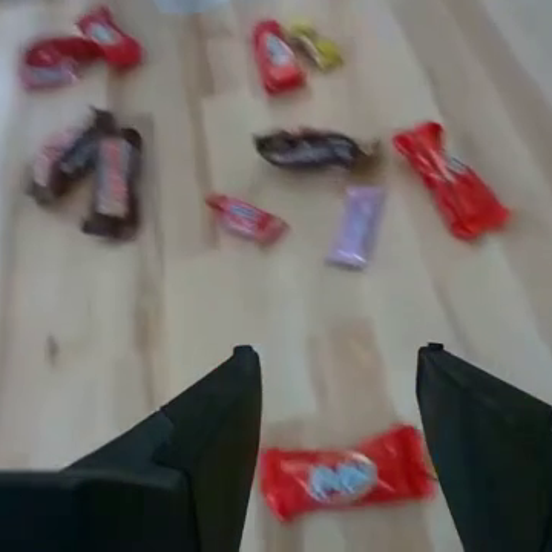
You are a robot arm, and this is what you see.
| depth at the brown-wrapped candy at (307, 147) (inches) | 14 |
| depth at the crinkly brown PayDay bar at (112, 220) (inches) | 14 |
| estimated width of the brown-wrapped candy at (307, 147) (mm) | 26 |
